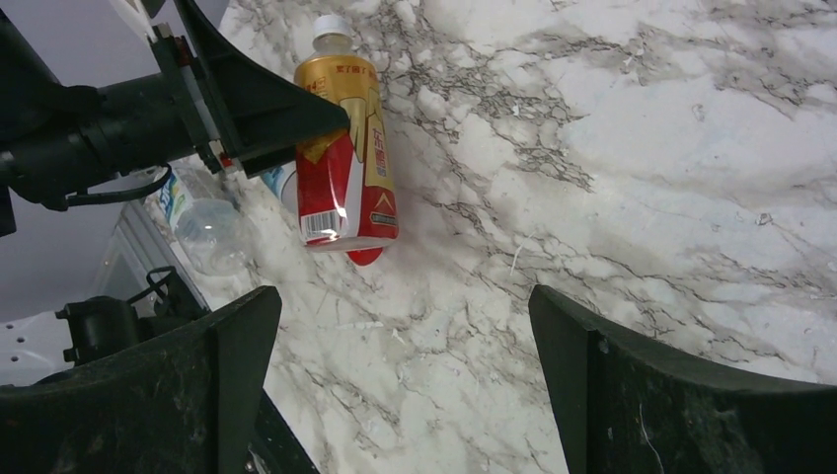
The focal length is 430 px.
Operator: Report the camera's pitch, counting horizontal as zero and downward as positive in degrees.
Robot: Roughly 57 deg
